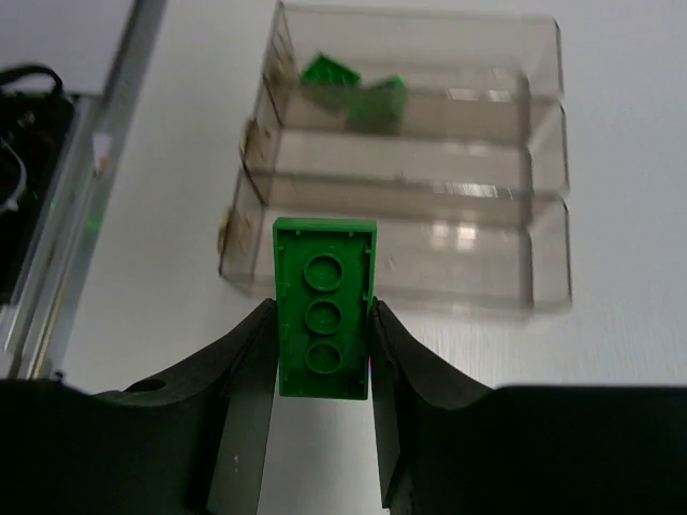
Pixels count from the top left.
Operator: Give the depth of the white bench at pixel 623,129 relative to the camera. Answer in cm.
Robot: 36.2 cm.
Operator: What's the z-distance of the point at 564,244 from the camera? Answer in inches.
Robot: 11.1 in.
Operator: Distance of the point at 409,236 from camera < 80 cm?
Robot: Yes.
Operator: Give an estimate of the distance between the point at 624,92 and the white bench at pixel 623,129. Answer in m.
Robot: 0.039 m.
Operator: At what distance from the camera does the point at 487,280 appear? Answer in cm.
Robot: 32.7 cm.
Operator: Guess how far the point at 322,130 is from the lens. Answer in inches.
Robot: 14.8 in.
